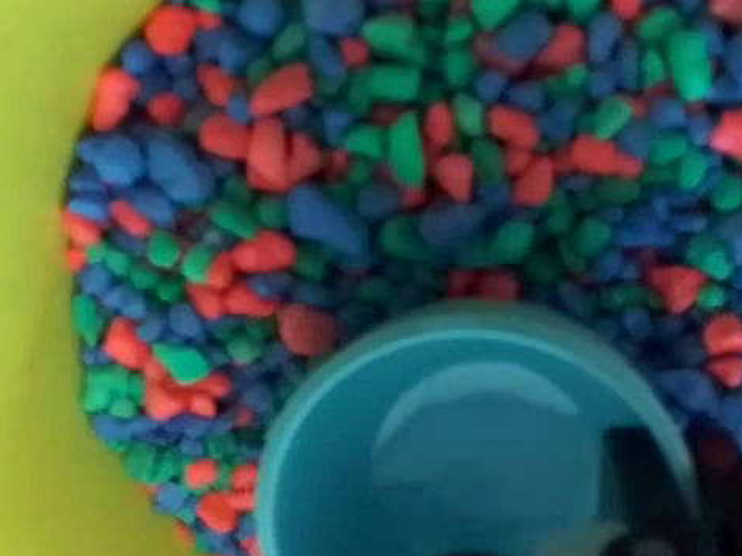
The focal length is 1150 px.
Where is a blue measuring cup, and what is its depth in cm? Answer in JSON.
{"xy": [431, 470], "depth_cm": 17.6}
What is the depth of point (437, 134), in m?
0.160
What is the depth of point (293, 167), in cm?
16.1
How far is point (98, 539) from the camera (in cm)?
18.1
